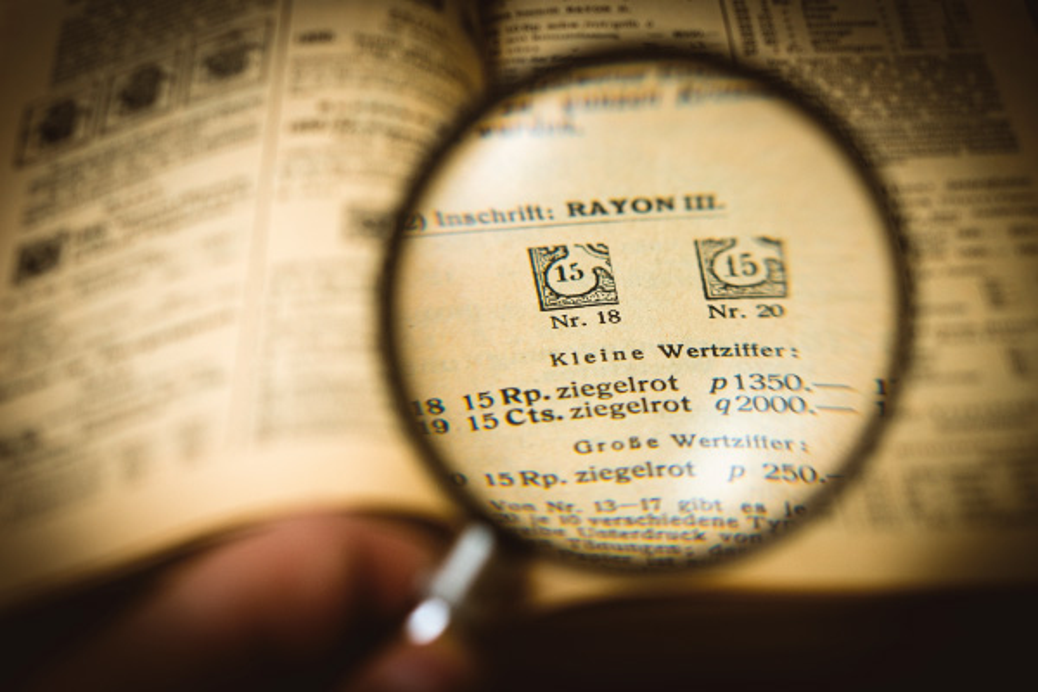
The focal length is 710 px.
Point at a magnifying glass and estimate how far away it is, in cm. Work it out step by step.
Position in the image: (644, 319)
Edge pixels: (416, 625), (815, 106)
Size in pixels = sqrt((815 - 416)^2 + (625 - 106)^2) = 655 px
Physical size: about 9.7 cm
Distance = focal length * physical size / size in pixels = 710 * 9.7 / 655 = 10.5 cm
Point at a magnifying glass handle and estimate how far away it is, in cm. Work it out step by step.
Position in the image: (454, 585)
Edge pixels: (417, 644), (490, 530)
Size in pixels = sqrt((490 - 417)^2 + (644 - 530)^2) = 135 px
Physical size: about 1.9 cm
Distance = focal length * physical size / size in pixels = 710 * 1.9 / 135 = 10.0 cm
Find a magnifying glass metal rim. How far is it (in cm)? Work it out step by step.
Position in the image: (623, 59)
Edge pixels: (379, 329), (893, 210)
Size in pixels = sqrt((893 - 379)^2 + (329 - 210)^2) = 528 px
Physical size: about 7.5 cm
Distance = focal length * physical size / size in pixels = 710 * 7.5 / 528 = 10.1 cm
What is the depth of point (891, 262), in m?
0.102
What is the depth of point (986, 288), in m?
0.134
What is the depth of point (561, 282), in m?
0.107
